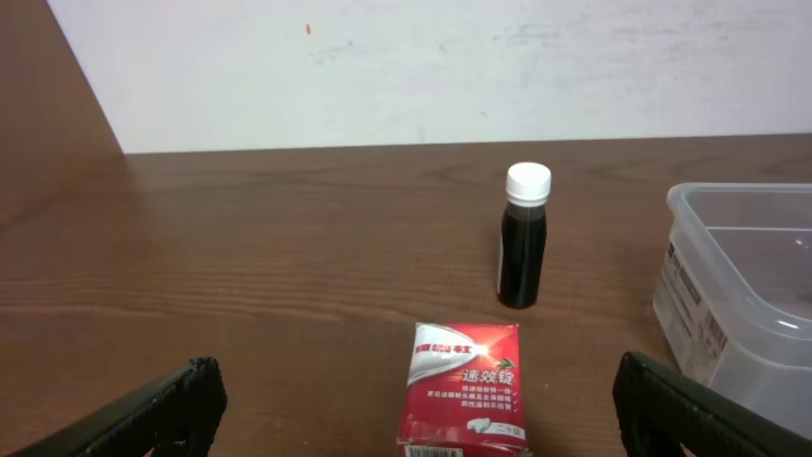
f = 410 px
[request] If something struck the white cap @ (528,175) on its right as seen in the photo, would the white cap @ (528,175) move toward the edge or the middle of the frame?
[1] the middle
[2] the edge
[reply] 1
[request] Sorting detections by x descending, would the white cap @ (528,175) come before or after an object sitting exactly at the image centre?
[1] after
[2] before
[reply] 2
